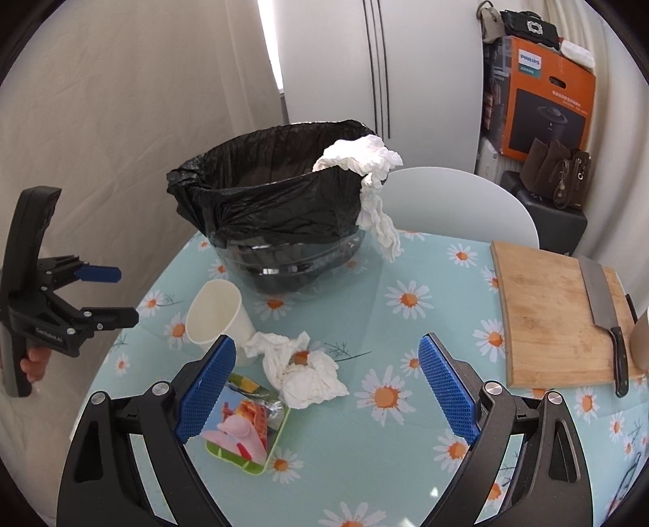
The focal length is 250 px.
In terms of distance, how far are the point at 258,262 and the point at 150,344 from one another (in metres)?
0.243

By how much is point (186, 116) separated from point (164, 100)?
10.4 cm

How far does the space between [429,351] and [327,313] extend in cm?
22.8

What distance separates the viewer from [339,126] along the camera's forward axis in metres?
0.323

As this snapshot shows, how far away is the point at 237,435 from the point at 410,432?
0.170 metres

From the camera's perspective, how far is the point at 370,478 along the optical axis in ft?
0.577

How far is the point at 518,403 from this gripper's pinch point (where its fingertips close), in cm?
9.8

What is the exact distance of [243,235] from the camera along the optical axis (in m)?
0.218

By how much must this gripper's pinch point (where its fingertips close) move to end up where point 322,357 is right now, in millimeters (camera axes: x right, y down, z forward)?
(-3, 52, 112)

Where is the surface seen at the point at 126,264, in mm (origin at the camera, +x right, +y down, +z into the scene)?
(-521, -14, 508)

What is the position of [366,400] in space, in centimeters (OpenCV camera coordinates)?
(4.5, 13.9, 23.7)

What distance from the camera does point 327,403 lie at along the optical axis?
24.0 centimetres

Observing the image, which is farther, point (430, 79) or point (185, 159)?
point (430, 79)

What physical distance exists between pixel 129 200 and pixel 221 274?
390 millimetres

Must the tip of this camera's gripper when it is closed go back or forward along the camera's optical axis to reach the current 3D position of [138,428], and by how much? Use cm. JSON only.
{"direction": "back", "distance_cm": 7.8}

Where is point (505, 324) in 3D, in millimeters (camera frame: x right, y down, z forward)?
(240, 72, 261)

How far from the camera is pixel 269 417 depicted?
0.200m

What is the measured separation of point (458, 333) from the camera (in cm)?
27.3

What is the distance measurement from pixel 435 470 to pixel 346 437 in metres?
0.102

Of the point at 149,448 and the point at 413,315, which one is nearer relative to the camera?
the point at 149,448

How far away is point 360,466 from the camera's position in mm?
187

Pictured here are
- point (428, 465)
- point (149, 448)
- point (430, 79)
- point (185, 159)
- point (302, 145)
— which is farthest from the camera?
point (430, 79)

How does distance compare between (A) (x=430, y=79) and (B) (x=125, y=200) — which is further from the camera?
(A) (x=430, y=79)

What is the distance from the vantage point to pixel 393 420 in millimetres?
217

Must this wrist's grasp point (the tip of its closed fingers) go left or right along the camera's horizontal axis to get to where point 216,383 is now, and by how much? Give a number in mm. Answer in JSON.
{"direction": "left", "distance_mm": 45}

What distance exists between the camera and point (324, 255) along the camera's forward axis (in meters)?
0.275

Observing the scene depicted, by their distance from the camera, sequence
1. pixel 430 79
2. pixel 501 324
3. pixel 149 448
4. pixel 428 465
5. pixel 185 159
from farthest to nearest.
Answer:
pixel 430 79 > pixel 185 159 > pixel 501 324 > pixel 428 465 > pixel 149 448
